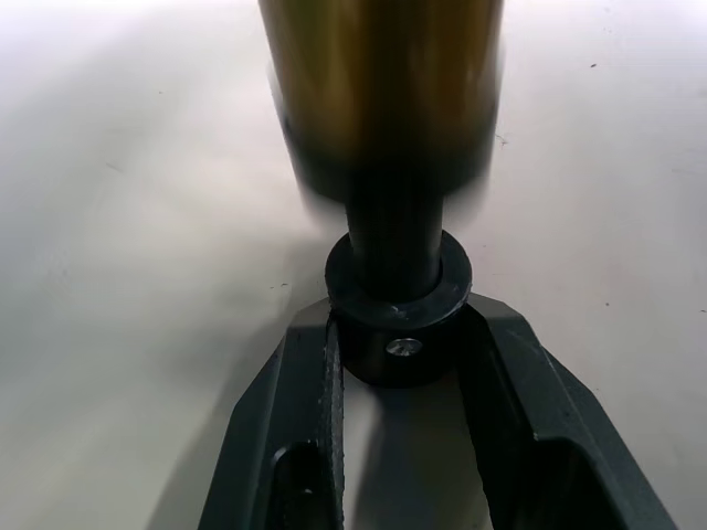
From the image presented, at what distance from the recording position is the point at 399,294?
77 mm

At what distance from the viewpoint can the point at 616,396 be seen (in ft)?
0.300

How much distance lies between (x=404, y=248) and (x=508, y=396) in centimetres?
2.7

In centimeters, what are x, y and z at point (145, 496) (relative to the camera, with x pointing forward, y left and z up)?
(8.5, 4.1, -4.6)

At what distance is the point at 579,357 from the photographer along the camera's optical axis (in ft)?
0.318

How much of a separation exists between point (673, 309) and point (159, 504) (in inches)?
4.86

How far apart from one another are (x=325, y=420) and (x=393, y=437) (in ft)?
0.110

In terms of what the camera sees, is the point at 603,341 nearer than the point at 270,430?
No

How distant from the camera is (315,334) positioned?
0.249 feet

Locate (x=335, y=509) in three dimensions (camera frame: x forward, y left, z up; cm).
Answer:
(6.5, 0.3, -3.7)

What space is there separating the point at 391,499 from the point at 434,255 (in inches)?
1.86

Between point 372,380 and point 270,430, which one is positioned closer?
point 270,430

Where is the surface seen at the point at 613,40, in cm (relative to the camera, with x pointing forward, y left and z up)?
(19.8, -12.0, 10.3)

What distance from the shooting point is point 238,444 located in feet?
0.203

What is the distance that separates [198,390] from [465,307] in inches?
2.42

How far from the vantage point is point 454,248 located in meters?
0.086

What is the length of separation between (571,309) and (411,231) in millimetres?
62

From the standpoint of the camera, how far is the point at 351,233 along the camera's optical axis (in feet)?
0.234

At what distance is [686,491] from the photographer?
0.080 meters

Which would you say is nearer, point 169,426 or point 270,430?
point 270,430

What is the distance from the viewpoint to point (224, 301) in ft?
0.365
